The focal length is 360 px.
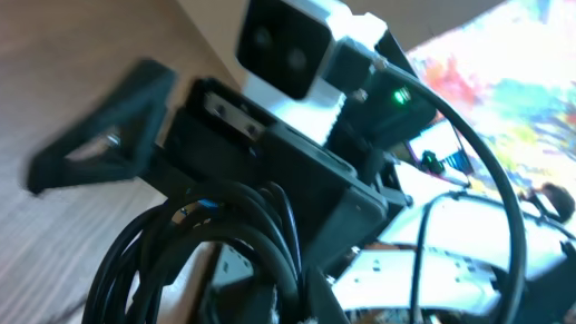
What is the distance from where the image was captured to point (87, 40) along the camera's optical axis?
1.589 feet

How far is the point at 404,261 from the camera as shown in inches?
14.85

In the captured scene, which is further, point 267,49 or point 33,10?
point 33,10

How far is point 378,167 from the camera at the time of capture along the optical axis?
0.895 feet

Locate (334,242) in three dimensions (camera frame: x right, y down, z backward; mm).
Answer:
(20, 33, -151)

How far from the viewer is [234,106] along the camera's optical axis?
0.618 feet

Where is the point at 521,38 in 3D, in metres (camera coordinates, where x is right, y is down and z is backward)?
(1.380, -0.730, -2.073)

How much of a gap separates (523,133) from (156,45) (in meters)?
2.437

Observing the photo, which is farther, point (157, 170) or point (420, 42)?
point (420, 42)

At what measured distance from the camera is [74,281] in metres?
0.341

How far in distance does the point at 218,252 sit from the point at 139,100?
41.1cm

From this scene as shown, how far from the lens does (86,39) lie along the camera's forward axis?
1.585 feet

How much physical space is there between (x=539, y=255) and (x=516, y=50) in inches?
88.03

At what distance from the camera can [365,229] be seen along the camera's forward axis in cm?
15.4

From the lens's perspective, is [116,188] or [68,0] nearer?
[116,188]

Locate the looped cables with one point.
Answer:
(201, 253)

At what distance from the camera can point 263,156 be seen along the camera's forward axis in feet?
0.565

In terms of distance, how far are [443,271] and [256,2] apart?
34.1 cm
